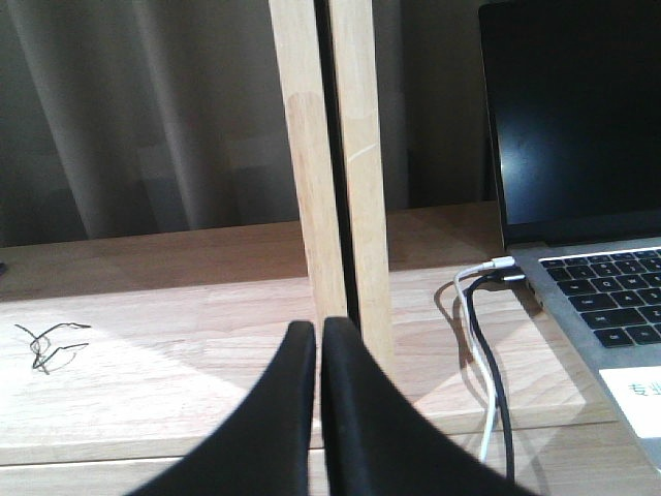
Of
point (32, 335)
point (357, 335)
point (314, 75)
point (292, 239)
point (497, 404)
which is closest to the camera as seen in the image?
point (357, 335)

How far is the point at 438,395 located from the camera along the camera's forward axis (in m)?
0.325

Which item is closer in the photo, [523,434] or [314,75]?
[314,75]

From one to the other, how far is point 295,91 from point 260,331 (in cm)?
23.0

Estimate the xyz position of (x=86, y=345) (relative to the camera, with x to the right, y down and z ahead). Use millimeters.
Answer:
(-184, 94, 412)

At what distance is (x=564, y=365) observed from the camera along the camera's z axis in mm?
335

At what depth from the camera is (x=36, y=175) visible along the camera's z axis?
68.6 cm

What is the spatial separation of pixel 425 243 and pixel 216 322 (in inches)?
8.44

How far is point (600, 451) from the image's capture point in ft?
1.061

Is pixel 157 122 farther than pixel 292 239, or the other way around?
pixel 157 122

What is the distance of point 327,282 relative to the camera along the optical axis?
10.56 inches

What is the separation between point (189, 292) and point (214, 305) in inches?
1.50

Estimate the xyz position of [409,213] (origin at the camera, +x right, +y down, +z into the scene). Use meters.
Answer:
(0.103, -0.015, 0.572)

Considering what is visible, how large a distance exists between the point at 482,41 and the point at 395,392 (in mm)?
440

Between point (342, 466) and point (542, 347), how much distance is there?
1.068ft

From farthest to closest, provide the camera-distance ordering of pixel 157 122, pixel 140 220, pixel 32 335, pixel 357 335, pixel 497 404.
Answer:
pixel 140 220
pixel 157 122
pixel 32 335
pixel 497 404
pixel 357 335

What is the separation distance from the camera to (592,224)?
447mm

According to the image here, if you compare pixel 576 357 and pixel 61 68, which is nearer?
pixel 576 357

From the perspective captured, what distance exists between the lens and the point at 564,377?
0.326m

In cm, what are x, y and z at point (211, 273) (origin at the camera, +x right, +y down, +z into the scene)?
(-10.3, 4.5, 49.9)

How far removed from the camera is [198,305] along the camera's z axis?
447 millimetres

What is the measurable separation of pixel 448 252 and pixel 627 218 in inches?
5.97

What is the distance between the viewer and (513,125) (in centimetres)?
45.2
